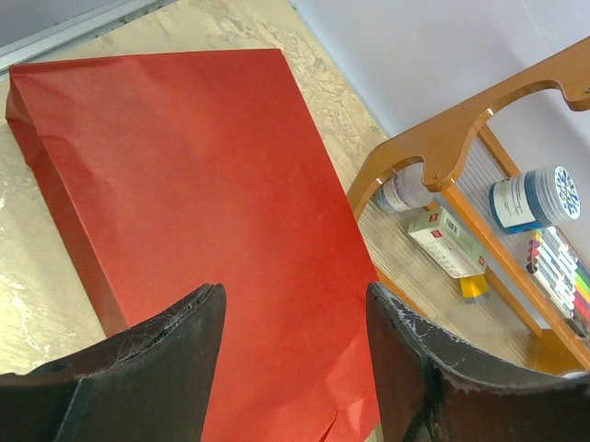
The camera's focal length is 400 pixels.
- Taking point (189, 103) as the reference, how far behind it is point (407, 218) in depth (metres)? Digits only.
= 0.230
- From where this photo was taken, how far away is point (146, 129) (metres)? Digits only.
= 0.304
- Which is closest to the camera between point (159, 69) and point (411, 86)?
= point (159, 69)
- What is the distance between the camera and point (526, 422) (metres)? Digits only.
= 0.044
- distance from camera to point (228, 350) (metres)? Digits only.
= 0.295
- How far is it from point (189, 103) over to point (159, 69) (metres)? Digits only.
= 0.034
